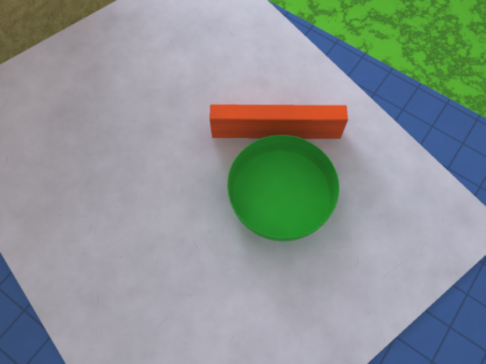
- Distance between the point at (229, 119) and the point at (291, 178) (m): 0.096m
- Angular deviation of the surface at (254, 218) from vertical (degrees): 90 deg
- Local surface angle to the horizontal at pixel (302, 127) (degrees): 90 deg
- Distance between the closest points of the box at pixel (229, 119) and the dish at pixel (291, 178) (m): 0.012m
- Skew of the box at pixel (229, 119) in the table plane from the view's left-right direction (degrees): 1 deg
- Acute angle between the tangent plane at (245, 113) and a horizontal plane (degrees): 0 deg
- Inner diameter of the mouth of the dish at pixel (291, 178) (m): 0.117m
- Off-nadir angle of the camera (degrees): 23 deg
